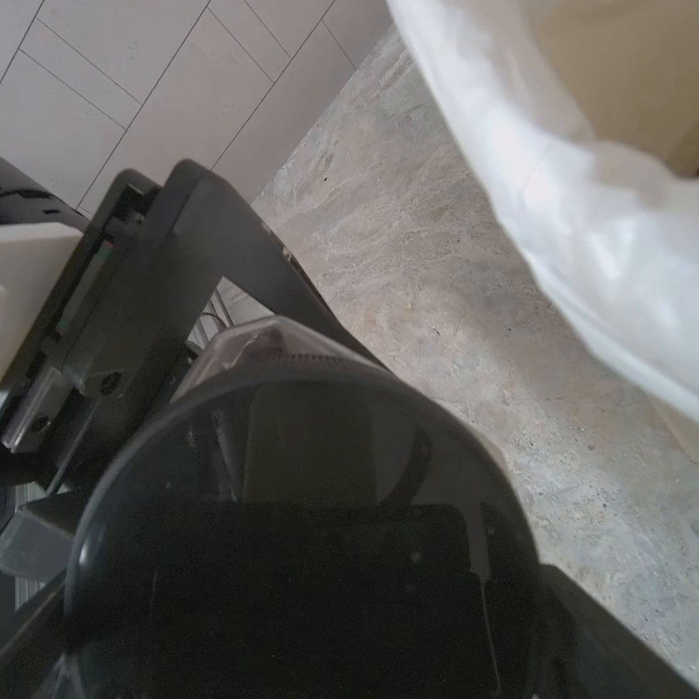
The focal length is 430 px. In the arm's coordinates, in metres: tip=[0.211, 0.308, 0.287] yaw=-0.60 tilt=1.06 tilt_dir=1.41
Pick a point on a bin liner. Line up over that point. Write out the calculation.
Bin liner: pixel (682, 327)
Going straight down, the gripper lands at: (559, 570)
Offset right in the image ≈ 0.071 m
Offset up in the image ≈ 0.026 m
Image right, in the arm's axes = (cos(yaw), sin(yaw)) = (cos(-0.60), sin(-0.60)) = (0.825, -0.565)
Image up, in the arm's axes = (-sin(yaw), cos(yaw)) = (0.565, 0.825)
Move = offset right * image right + offset up * image up = 0.071 * (0.825, -0.565) + 0.026 * (0.565, 0.825) = (0.073, -0.019) m
New position = tip + move = (0.211, 0.308) + (0.073, -0.019) = (0.284, 0.289) m
Length of the move = sqrt(0.073^2 + (-0.019)^2) = 0.075 m
Lined up before moving (within 0.02 m)? 0.075 >= 0.02, so no
